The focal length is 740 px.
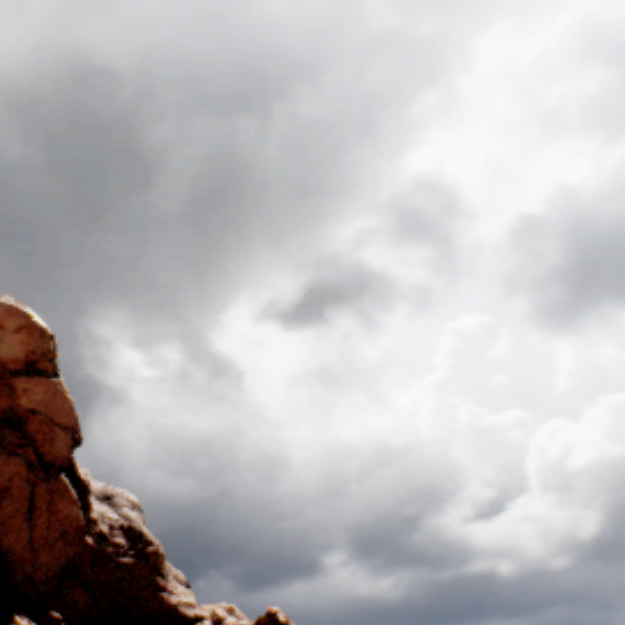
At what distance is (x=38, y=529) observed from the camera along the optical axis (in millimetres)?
16394

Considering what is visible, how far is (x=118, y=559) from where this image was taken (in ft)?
60.2

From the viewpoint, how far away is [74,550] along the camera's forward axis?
680 inches

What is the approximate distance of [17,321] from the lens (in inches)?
694

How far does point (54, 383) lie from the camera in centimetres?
1786

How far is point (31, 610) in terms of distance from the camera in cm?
1546
